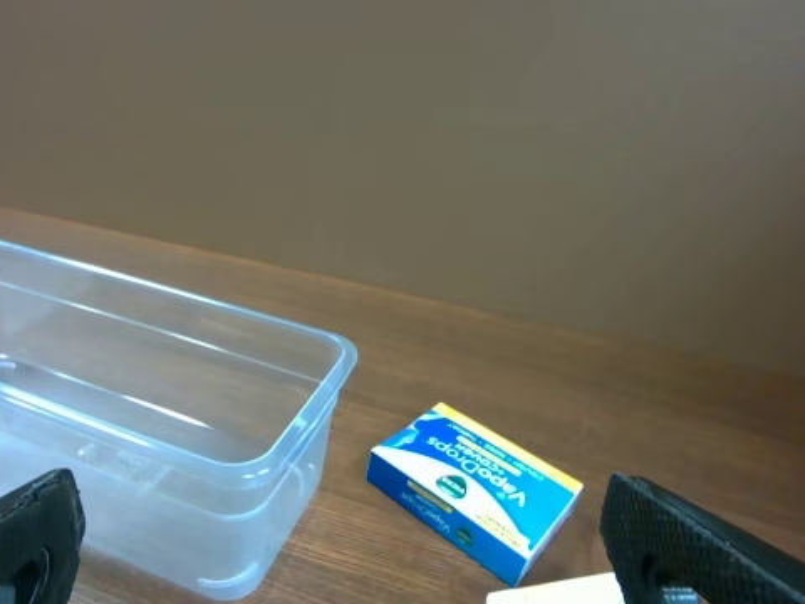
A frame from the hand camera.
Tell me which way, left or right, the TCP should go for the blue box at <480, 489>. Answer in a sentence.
To center on the blue box at <480, 489>, the arm must translate right.
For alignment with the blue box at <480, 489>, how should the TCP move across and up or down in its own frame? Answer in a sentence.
The alignment correction needed for the blue box at <480, 489> in the gripper's frame is 7.4 cm right and 17.0 cm down.
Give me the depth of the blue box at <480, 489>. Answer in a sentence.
The estimated depth of the blue box at <480, 489> from the camera is 33.0 cm.
